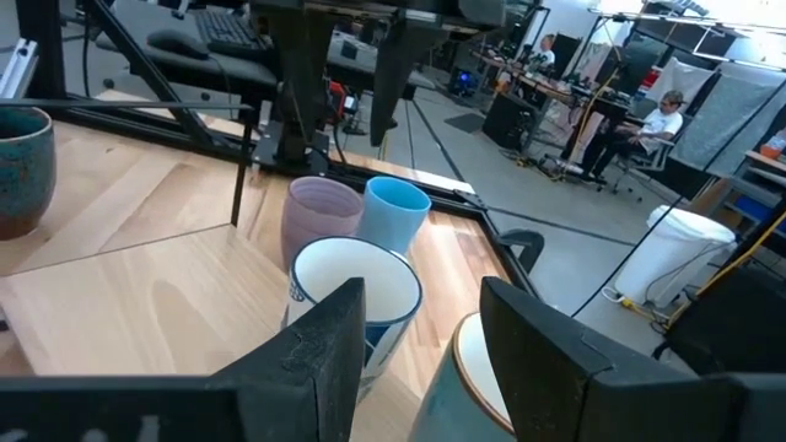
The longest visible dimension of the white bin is 67 cm.
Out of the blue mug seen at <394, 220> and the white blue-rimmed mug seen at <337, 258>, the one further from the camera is the blue mug.
